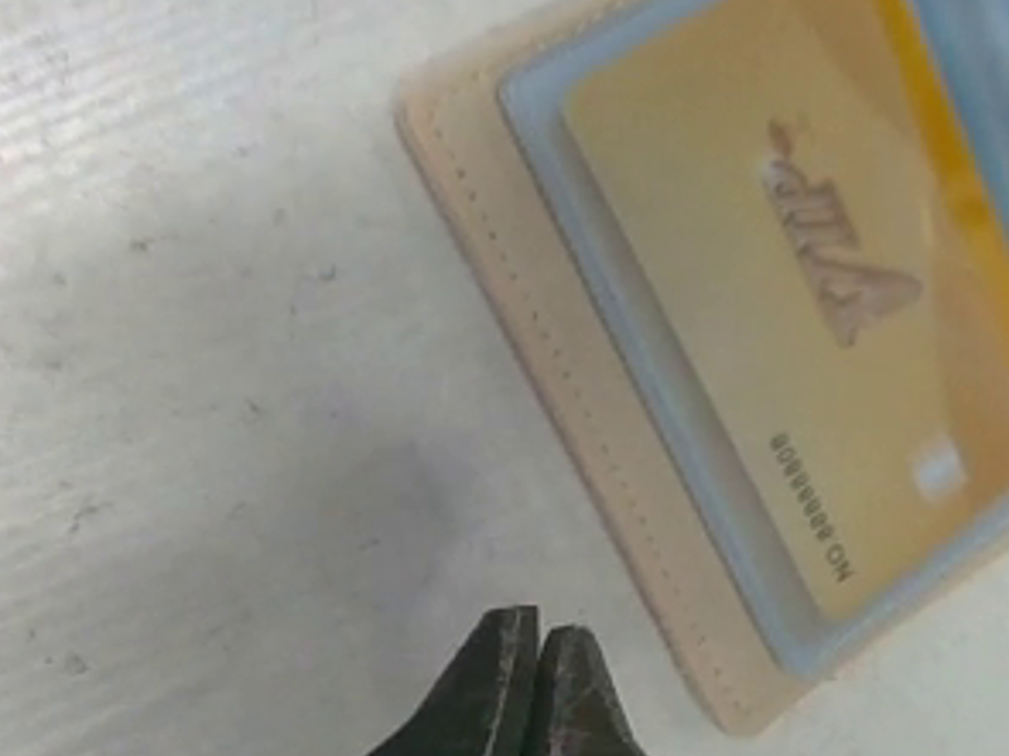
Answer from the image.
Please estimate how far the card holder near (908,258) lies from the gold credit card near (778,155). Roughly 1.0 inches in a straight line.
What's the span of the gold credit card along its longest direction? It's about 3.4 inches long.
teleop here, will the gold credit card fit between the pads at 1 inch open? no
